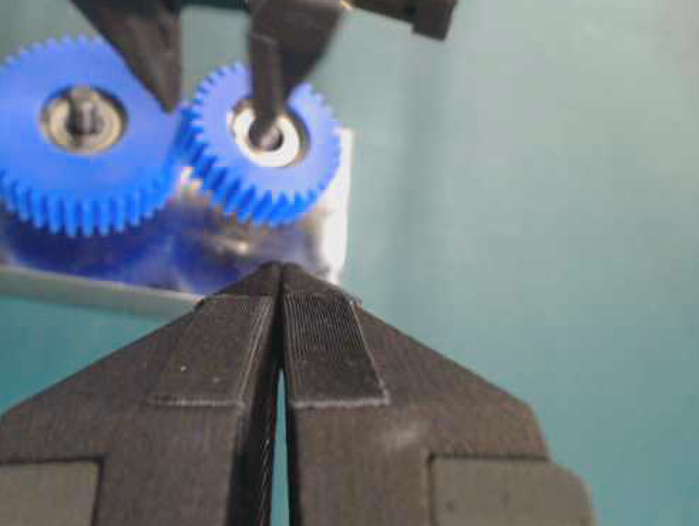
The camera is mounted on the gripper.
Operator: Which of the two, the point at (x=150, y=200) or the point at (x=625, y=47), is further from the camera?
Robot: the point at (x=625, y=47)
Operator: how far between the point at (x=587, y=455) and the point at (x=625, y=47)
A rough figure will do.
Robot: 256 millimetres
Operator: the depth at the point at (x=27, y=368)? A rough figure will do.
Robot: 365 millimetres
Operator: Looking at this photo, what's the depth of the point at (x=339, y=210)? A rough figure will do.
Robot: 409 millimetres
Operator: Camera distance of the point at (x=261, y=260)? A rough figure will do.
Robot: 389 millimetres
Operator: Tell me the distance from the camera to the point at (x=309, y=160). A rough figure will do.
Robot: 360 millimetres
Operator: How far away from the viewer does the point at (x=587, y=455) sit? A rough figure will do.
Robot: 403 millimetres
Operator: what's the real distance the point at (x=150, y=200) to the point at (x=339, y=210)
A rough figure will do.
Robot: 94 millimetres
